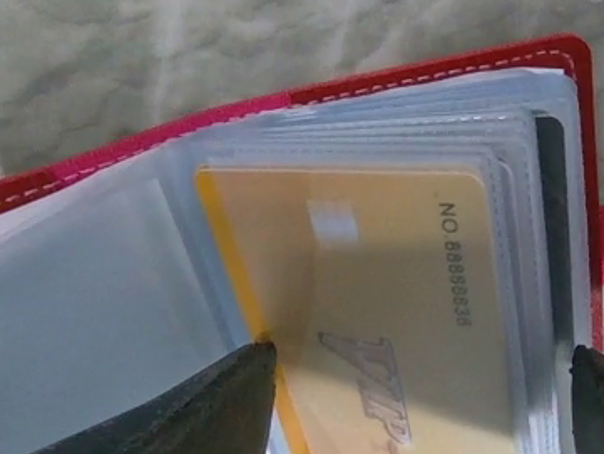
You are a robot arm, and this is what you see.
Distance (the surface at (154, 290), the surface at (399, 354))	4.8 cm
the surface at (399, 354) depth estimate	13.5 cm
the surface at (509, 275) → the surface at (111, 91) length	7.7 cm
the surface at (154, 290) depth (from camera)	14.6 cm
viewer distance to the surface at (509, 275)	12.3 cm
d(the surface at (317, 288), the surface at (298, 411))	3.1 cm
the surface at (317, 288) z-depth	13.3 cm
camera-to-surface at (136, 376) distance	15.1 cm
